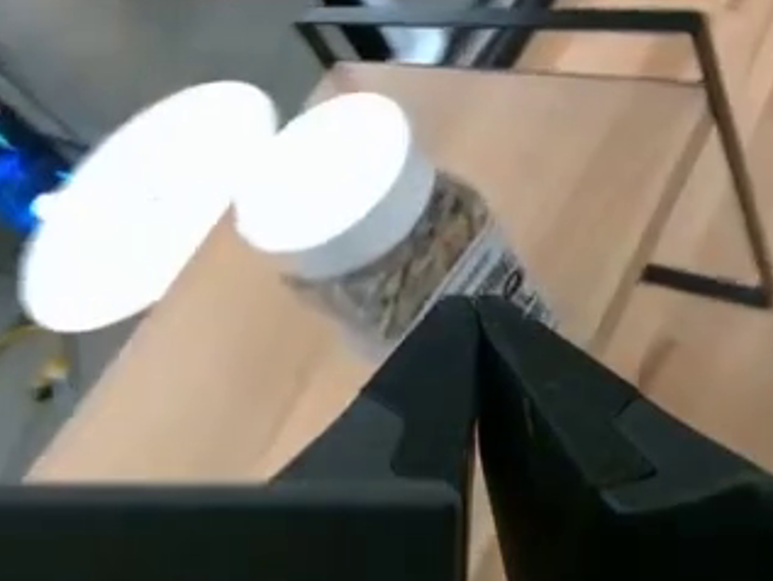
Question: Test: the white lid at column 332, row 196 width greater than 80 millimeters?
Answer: no

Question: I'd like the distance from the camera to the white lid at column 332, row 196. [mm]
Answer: Somewhere near 167 millimeters.

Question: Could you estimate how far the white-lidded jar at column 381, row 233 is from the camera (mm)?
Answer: The depth is 163 millimeters.

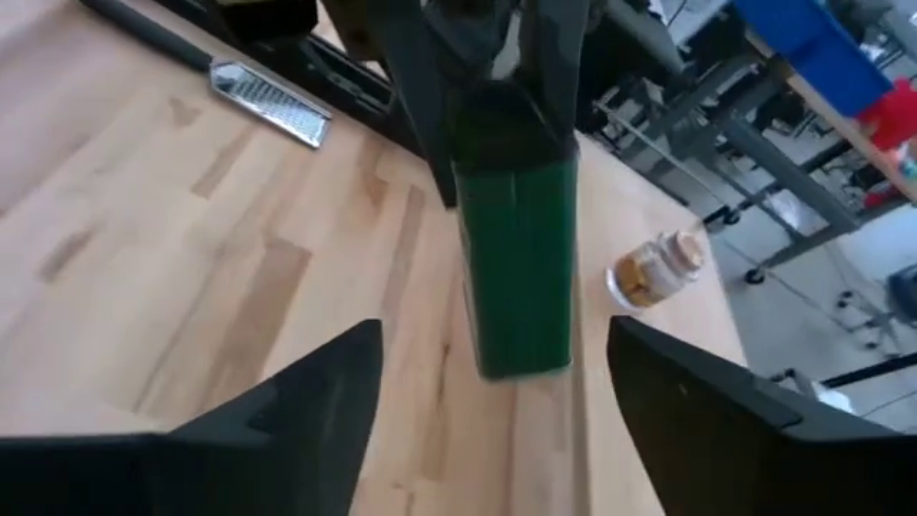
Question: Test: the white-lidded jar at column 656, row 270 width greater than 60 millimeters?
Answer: no

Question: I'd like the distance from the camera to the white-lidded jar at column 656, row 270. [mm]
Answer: Somewhere near 318 millimeters.

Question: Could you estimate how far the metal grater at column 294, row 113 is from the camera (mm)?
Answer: The depth is 463 millimeters.

